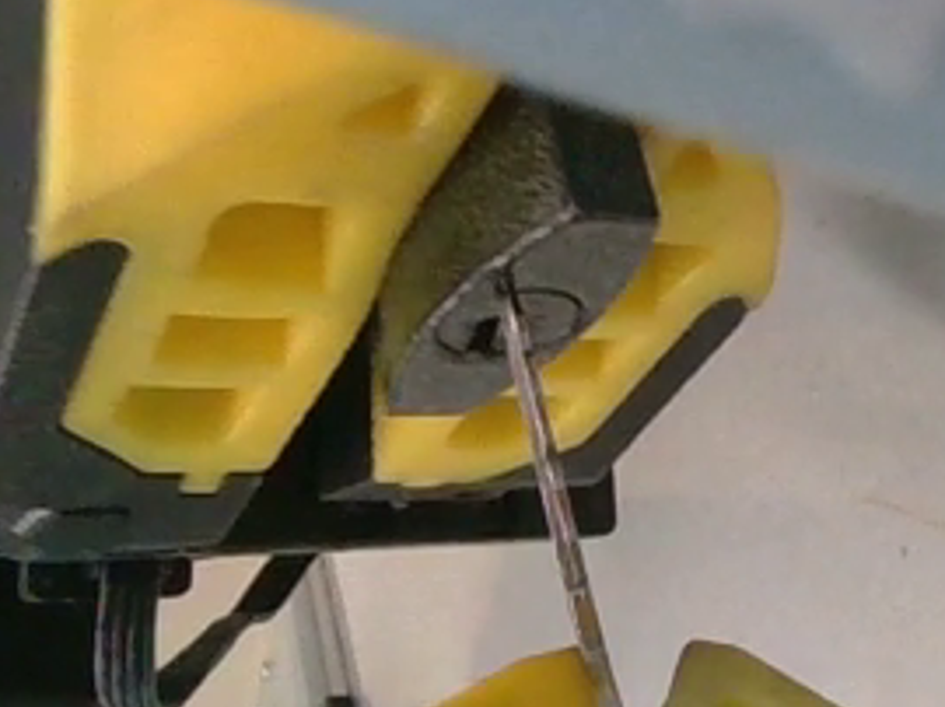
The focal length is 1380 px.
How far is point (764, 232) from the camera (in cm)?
11.1
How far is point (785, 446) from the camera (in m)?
0.223
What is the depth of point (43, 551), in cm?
12.2
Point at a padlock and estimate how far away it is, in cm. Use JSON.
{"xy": [544, 222], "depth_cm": 9.1}
